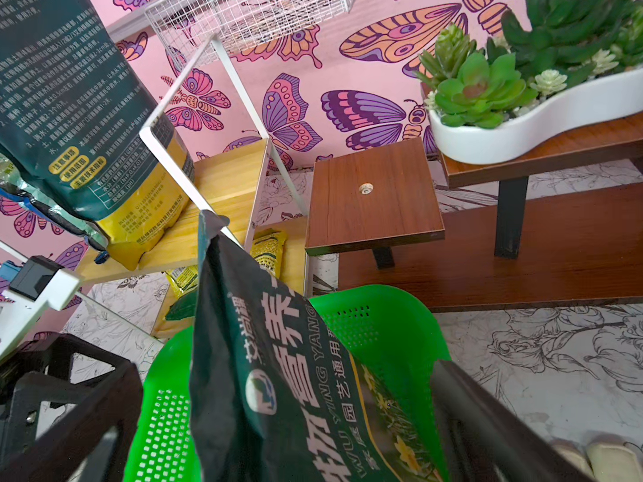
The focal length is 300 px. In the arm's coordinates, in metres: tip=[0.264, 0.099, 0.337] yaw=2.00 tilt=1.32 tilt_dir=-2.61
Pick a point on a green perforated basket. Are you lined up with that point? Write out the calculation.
Green perforated basket: at (382, 323)
Spot straight below the gripper: (366, 462)
Error right in the picture: about 0.015 m
Error up in the picture: about 0.154 m
Picture right, in the arm's axes = (cos(yaw), sin(yaw)) = (cos(2.00), sin(2.00)) = (-0.416, 0.909)
Picture up, in the arm's axes = (-sin(yaw), cos(yaw)) = (-0.909, -0.416)
Move = error right * picture right + error up * picture up = 0.015 * (-0.416, 0.909) + 0.154 * (-0.909, -0.416) = (-0.146, -0.050) m
New position = tip + move = (0.264, 0.099) + (-0.146, -0.050) = (0.118, 0.049) m
Length of the move = sqrt((-0.146)^2 + (-0.050)^2) = 0.154 m
Lined up (within 0.02 m)? 0.154 >= 0.02, so no
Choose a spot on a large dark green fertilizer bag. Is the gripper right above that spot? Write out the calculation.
Large dark green fertilizer bag: at (293, 412)
Spot straight below the gripper: (366, 462)
Error right in the picture: about -0.022 m
Error up in the picture: about 0.011 m
Picture right, in the arm's axes = (cos(yaw), sin(yaw)) = (cos(2.00), sin(2.00)) = (-0.416, 0.909)
Picture up, in the arm's axes = (-sin(yaw), cos(yaw)) = (-0.909, -0.416)
Move = error right * picture right + error up * picture up = -0.022 * (-0.416, 0.909) + 0.011 * (-0.909, -0.416) = (-0.001, -0.025) m
New position = tip + move = (0.264, 0.099) + (-0.001, -0.025) = (0.263, 0.074) m
Length of the move = sqrt((-0.001)^2 + (-0.025)^2) = 0.025 m
Lined up (within 0.02 m)? 0.025 >= 0.02, so no
